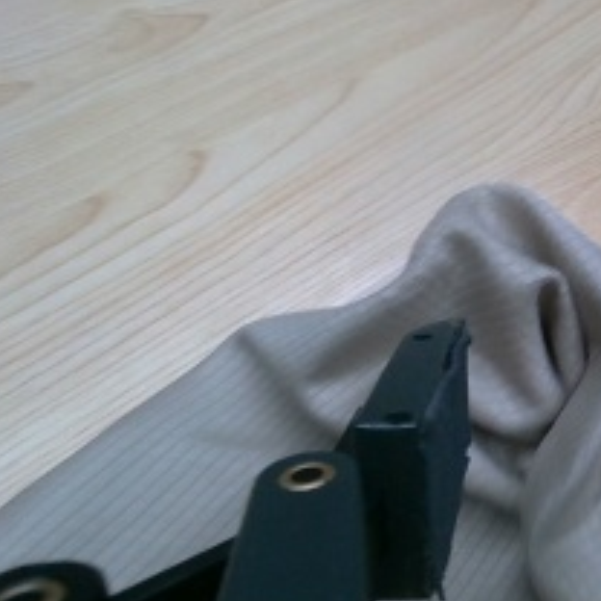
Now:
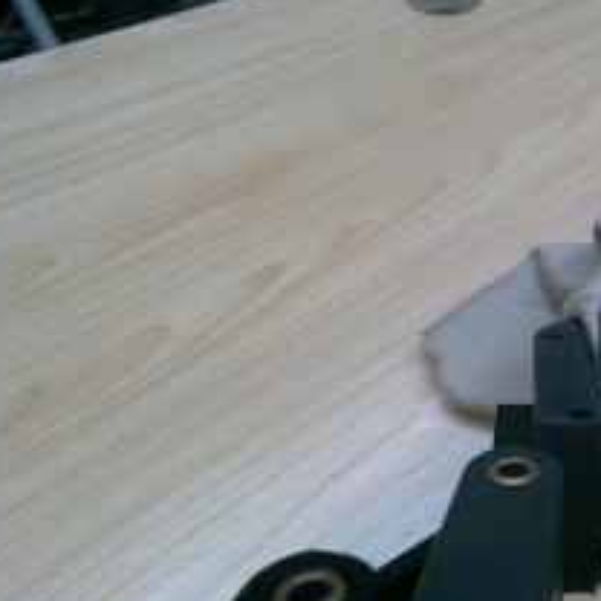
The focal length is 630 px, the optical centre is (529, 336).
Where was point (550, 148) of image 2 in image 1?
[294, 146]
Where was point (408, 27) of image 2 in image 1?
out of view
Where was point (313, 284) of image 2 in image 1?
out of view
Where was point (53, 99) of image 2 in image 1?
out of view
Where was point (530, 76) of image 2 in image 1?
[281, 25]
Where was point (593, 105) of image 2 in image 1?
[371, 77]
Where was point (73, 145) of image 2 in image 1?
out of view
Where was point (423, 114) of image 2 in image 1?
[93, 77]
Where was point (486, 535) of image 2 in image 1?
on the gripper
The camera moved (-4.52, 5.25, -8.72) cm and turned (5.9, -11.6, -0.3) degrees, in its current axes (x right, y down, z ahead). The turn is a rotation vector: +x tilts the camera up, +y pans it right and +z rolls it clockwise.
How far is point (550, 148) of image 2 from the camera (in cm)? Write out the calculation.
In image 1: (294, 146)
Lens distortion: small
With the camera's turn undone = (294, 146) rotated by (-5.9, 11.6, 0.3) degrees = (436, 222)
Parallax in x = 436 - 550 = -114 px
Pixels from centre = 436 - 529 = -93 px
Depth = (focal length × move right - pixels from centre × move ahead) / parallax = (630 × (-4.52) - (-93) × (-8.72)) / (-114) = (-2847.6 - 810.96) / (-114) = -3658.56 / (-114) = 32.1 cm
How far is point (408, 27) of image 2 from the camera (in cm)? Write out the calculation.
In image 1: out of view, so can't triangulate
Estimated depth ≈ 39.1 cm
